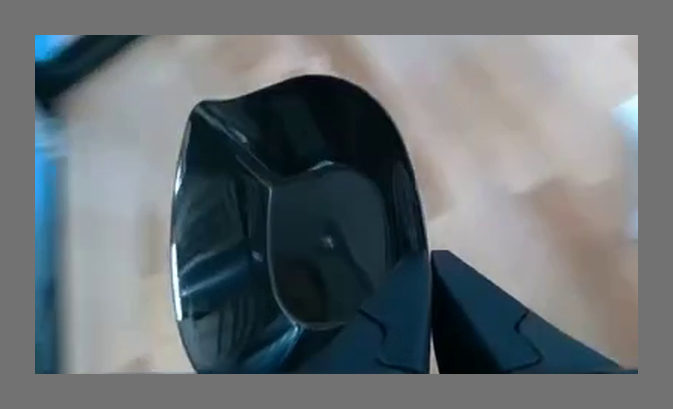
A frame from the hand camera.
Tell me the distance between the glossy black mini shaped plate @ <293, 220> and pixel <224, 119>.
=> About 1.5 inches
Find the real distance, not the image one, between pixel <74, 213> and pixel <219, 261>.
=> About 20.1 inches
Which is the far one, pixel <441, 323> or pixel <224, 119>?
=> Pixel <224, 119>
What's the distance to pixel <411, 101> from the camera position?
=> About 16.6 inches
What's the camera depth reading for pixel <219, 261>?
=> About 6.1 inches
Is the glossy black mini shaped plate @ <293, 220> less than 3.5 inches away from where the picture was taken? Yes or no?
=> No
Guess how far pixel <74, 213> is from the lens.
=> About 23.3 inches
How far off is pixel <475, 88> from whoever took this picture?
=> About 15.6 inches
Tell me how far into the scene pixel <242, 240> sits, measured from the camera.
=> About 6.1 inches
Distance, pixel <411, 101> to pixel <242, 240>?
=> About 11.9 inches
